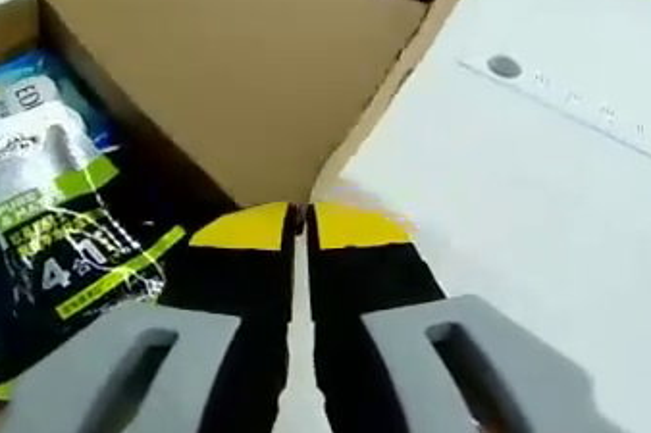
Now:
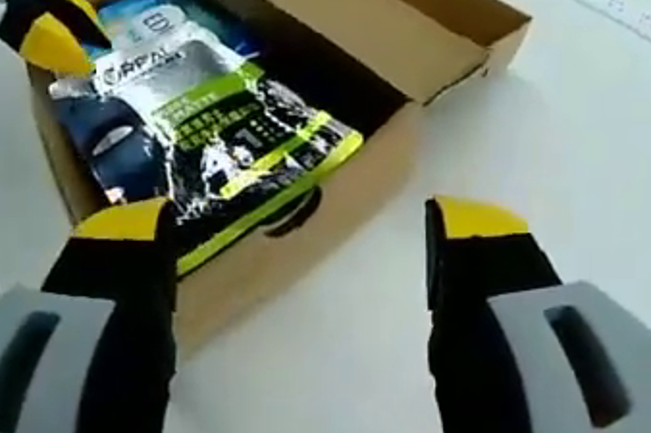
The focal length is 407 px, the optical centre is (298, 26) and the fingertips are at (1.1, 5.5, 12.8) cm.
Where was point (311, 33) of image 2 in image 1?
[159, 134]
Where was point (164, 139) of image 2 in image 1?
[4, 240]
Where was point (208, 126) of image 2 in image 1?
[51, 230]
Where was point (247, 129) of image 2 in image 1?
[91, 240]
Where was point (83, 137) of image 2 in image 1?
out of view
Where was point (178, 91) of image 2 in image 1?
[26, 184]
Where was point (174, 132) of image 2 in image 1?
[14, 233]
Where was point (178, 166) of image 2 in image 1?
[15, 274]
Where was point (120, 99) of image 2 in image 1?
out of view
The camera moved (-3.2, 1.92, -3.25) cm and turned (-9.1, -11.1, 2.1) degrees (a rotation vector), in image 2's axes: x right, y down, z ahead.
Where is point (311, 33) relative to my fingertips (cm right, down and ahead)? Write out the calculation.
Match in image 1: (159, 134)
Lens distortion: too large to triangulate
Depth by eye ≈ 22.7 cm
Right of the camera = (x − centre x) × depth / focal length = (311 − 298) × 22.7 / 407 = 0.7 cm
Down from the camera = (y − centre y) × depth / focal length = (33 − 26) × 22.7 / 407 = 0.4 cm
Offset = (right, down, depth) − fingertips = (0.7, 0.4, 22.7) − (1.1, 5.5, 12.8) = (-0.4, -5.1, 9.9) cm
Would the fingertips close on that exact spot? no
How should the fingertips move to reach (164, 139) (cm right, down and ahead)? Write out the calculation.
Match in image 1: (4, 240)
Lens distortion: too large to triangulate
Depth by eye ≈ 19.9 cm
Right of the camera ≈ -7.0 cm
Down from the camera ≈ 5.9 cm
Offset = (right, down, depth) − fingertips = (-7.0, 5.9, 19.9) − (1.1, 5.5, 12.8) = (-8.1, 0.4, 7.1) cm
Would the fingertips close on that exact spot? no
